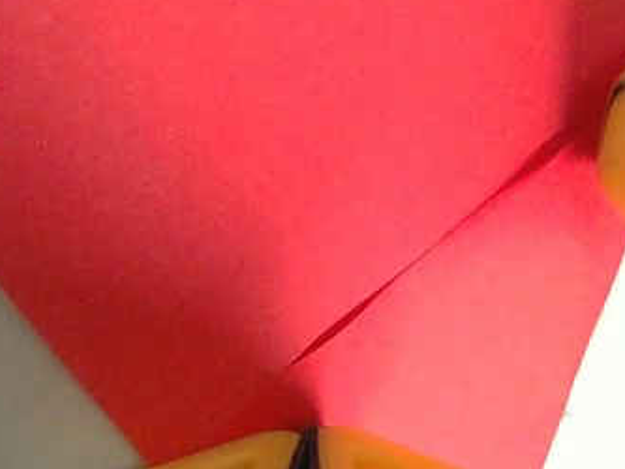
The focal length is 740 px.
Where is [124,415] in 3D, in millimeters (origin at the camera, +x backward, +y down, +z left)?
(-76, 18, 19)

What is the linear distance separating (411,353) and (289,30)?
0.049m

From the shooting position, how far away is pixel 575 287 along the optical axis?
0.396 ft

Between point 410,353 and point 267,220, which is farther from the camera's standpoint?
point 410,353

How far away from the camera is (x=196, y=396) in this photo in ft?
0.264

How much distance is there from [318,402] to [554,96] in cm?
5.1

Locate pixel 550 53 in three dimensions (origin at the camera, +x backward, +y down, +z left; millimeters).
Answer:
(-95, -24, -31)

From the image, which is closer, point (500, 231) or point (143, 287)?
point (143, 287)

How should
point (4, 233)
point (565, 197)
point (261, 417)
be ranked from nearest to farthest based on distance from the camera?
point (4, 233)
point (261, 417)
point (565, 197)

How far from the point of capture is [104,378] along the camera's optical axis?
73 mm

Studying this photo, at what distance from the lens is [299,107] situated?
75mm

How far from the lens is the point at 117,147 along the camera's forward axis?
2.54 inches

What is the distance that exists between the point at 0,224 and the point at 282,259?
3.0 cm

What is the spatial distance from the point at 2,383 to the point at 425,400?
0.061 meters

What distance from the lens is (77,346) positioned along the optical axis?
0.070m

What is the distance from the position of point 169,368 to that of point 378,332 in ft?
0.097

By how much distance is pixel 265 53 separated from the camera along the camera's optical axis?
70mm

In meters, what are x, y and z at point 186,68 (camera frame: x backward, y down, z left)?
(-0.066, -0.015, 0.011)

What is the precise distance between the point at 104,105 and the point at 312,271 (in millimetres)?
32

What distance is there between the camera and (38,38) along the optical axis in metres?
0.057

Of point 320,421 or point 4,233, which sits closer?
point 4,233

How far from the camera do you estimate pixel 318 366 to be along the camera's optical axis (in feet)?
0.297

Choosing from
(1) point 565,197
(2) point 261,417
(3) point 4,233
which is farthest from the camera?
(1) point 565,197
